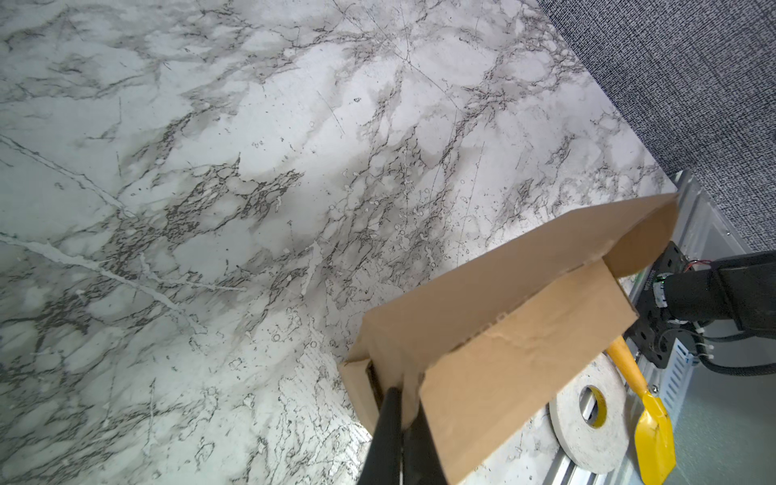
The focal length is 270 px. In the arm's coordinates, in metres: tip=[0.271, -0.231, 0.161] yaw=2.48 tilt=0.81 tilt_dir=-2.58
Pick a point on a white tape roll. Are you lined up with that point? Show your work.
White tape roll: at (594, 441)
Where the gripper would land if lowered vertically: (335, 362)
Offset right in the image ≈ 0.281 m
Offset up in the image ≈ -0.084 m
Image right, in the arm's axes = (cos(yaw), sin(yaw)) = (cos(2.48), sin(2.48)) = (-0.789, 0.614)
Image up, in the arm's axes = (-sin(yaw), cos(yaw)) = (-0.614, -0.789)
Move = offset right * image right + offset up * image up = 0.281 * (-0.789, 0.614) + (-0.084) * (-0.614, -0.789) = (-0.170, 0.239) m
Goal = tip + move = (0.271, -0.231) + (-0.170, 0.239) = (0.101, 0.008) m
Distance to move = sqrt((-0.170)^2 + 0.239^2) = 0.293 m
Lined up (within 0.02 m)? 0.293 >= 0.02, so no
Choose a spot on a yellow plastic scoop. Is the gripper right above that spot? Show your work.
Yellow plastic scoop: at (653, 437)
Where the gripper would land if lowered vertically: (335, 362)
Offset right in the image ≈ 0.356 m
Offset up in the image ≈ -0.084 m
Image right, in the arm's axes = (cos(yaw), sin(yaw)) = (cos(2.48), sin(2.48)) = (-0.789, 0.614)
Image up, in the arm's axes = (-sin(yaw), cos(yaw)) = (-0.614, -0.789)
Move = offset right * image right + offset up * image up = 0.356 * (-0.789, 0.614) + (-0.084) * (-0.614, -0.789) = (-0.229, 0.285) m
Goal = tip + move = (0.271, -0.231) + (-0.229, 0.285) = (0.042, 0.054) m
Distance to move = sqrt((-0.229)^2 + 0.285^2) = 0.366 m
Lined up (within 0.02 m)? 0.366 >= 0.02, so no
